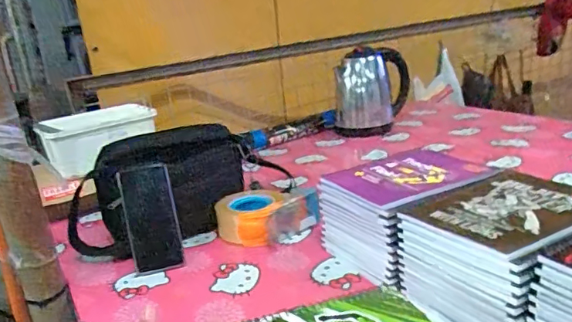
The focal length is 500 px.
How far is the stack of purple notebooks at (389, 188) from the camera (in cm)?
72.1
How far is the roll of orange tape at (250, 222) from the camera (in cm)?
84.8
